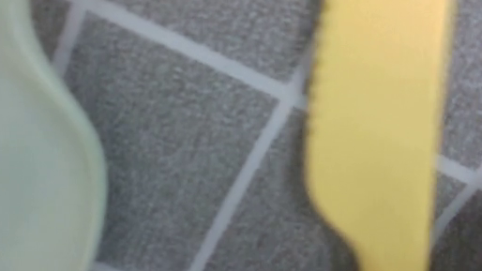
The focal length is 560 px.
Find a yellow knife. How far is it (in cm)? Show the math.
Pixel: (383, 146)
Edge pixels: (304, 166), (435, 178)
Apparent size = √((435 - 304)² + (178 - 166)²) = 132 px
Actual size ≈ 2.3 cm
Distance from the camera = focal length · actual size / apparent size = 560 · 2.3 / 132 = 9.8 cm
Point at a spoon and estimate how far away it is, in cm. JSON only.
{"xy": [8, 213], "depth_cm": 10.7}
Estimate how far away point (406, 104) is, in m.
0.098
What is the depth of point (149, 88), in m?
0.103
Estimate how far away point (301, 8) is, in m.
0.097
